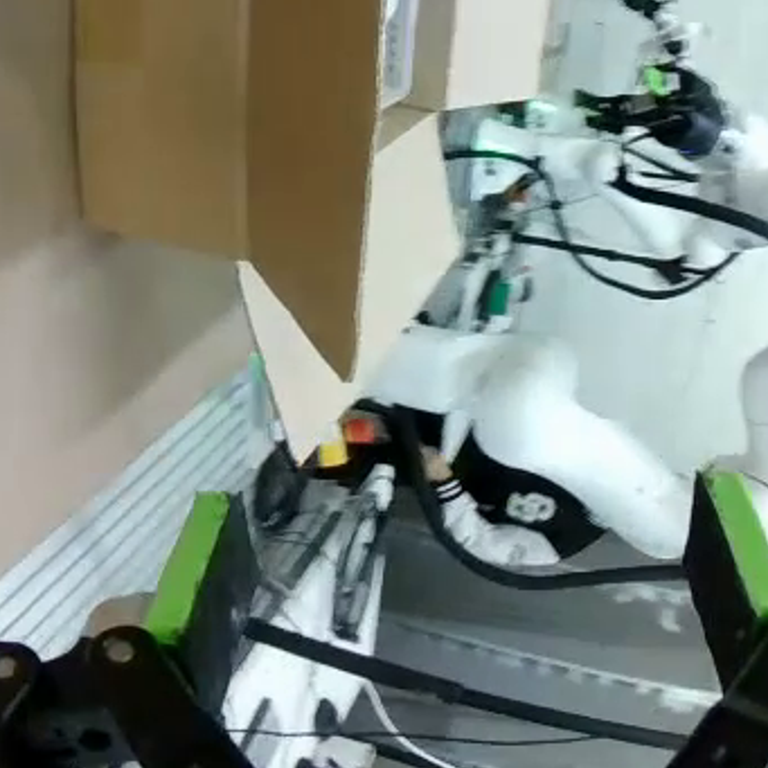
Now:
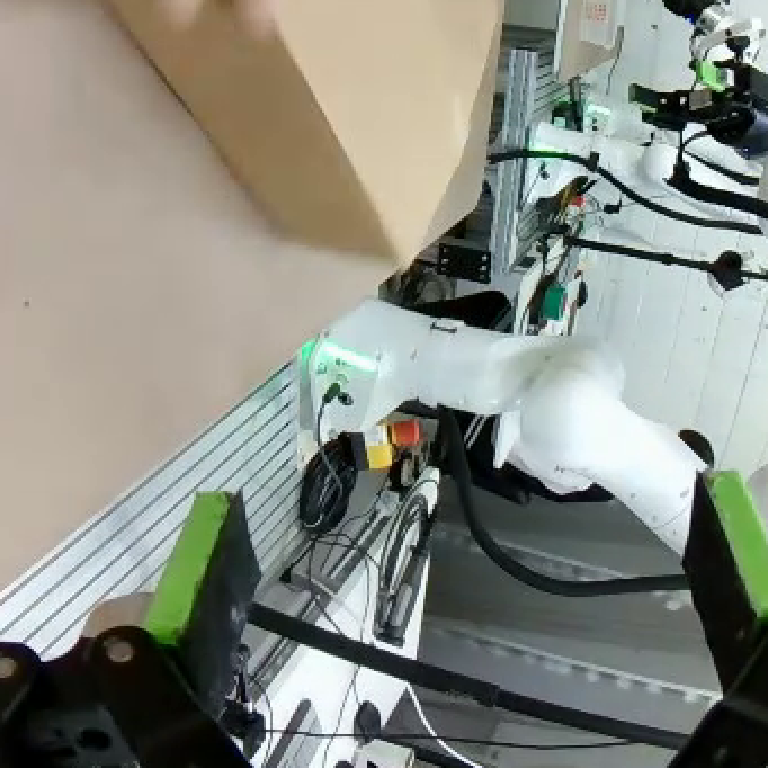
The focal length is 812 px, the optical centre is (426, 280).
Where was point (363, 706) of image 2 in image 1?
[321, 703]
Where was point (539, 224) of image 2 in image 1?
[485, 220]
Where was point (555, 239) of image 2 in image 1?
[500, 236]
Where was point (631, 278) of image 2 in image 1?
[576, 273]
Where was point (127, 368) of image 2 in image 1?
[93, 371]
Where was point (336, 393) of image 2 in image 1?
hidden
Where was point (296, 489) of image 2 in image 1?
[250, 488]
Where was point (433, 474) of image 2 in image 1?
[386, 470]
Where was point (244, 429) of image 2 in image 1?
[200, 429]
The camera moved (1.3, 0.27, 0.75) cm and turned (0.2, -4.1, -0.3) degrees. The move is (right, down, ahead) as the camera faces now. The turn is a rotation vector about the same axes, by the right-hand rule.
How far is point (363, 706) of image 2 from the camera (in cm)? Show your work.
In image 1: (321, 703)
Lens distortion: too large to triangulate
Depth ≈ 131.0 cm
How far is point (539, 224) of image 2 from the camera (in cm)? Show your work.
In image 1: (485, 220)
Lens distortion: small
Corrected for the turn = (485, 220) rotated by (-0.2, 4.1, 0.3) degrees = (544, 223)
Parallax in x = 544 − 539 = 5 px, too small to triangulate
Depth ≈ 242.0 cm
